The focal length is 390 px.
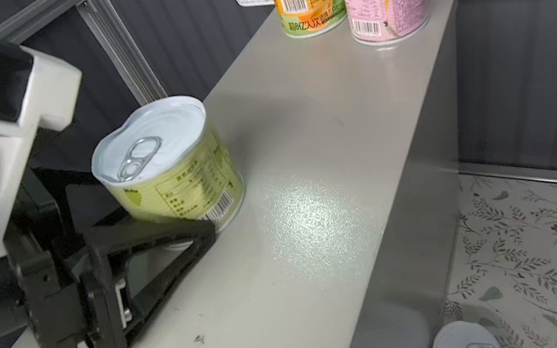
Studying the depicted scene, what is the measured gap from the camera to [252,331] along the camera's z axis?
0.211 m

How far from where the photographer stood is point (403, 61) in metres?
0.324

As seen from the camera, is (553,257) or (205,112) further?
(553,257)

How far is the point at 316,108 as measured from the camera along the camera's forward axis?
32.3cm

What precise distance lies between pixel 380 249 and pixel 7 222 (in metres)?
0.187

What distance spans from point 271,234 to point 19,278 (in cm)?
12.7

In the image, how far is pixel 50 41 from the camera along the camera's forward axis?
0.789 meters

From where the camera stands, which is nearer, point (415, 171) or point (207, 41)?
point (415, 171)

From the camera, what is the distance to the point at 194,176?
0.243 meters

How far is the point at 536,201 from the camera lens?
22.60 inches

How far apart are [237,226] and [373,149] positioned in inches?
4.13

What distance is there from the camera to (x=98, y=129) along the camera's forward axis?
885 mm

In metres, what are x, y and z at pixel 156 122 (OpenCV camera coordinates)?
(-0.077, -0.031, 0.266)

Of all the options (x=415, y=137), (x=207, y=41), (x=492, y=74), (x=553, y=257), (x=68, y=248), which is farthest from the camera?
(x=207, y=41)

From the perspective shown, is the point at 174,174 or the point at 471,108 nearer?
the point at 174,174

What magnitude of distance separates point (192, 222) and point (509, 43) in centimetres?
50.2

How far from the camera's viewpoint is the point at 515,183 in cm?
61.1

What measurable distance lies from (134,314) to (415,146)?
8.00 inches

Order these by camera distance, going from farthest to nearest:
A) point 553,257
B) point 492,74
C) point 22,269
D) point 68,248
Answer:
point 492,74 → point 553,257 → point 68,248 → point 22,269

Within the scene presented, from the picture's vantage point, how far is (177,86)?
93.1 centimetres

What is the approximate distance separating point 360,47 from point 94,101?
0.682 m

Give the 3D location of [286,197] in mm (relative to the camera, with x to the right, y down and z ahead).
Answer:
(6, 15, 268)

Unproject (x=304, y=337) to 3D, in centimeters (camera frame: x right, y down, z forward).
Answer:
(1.3, 7.7, 19.8)
